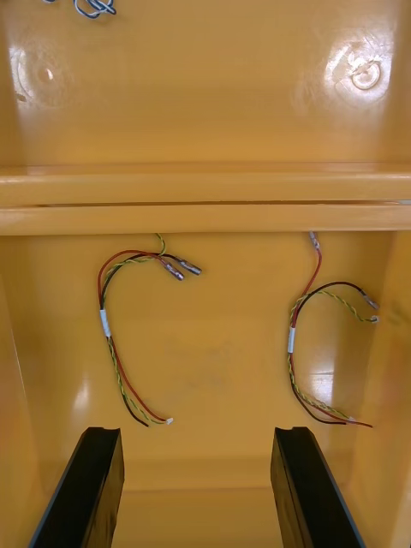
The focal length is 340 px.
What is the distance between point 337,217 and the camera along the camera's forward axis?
0.187 m

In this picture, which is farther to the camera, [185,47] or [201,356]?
[201,356]

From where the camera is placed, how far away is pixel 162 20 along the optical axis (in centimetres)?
20.8

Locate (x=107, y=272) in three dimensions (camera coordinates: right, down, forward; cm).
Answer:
(-6.9, -0.1, 25.7)

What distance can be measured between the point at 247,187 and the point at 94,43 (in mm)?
138

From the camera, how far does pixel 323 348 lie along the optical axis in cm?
28.7

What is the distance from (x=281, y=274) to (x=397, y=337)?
103 millimetres

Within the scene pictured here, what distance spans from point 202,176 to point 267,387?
201 millimetres

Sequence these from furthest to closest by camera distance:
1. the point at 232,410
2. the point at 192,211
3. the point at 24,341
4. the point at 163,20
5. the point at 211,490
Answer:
the point at 211,490 > the point at 232,410 > the point at 24,341 > the point at 163,20 > the point at 192,211

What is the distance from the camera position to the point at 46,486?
322mm

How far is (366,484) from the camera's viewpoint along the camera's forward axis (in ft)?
1.004

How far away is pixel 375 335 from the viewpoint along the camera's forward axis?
285 millimetres

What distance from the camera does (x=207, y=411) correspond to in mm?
302

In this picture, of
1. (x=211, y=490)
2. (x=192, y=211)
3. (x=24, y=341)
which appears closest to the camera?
(x=192, y=211)

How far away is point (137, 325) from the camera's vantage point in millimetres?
273

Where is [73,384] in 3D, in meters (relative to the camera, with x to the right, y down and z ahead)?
(-0.107, 0.095, 0.289)

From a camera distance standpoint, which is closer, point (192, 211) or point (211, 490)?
point (192, 211)

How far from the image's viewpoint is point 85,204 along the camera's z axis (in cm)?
18.1

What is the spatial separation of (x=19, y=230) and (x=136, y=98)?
11.5 cm

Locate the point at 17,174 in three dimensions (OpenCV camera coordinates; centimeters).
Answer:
(-10.1, -5.5, 18.7)

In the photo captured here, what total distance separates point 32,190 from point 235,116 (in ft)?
0.452

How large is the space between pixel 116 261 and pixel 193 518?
24.7 centimetres

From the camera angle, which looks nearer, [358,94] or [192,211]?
[192,211]
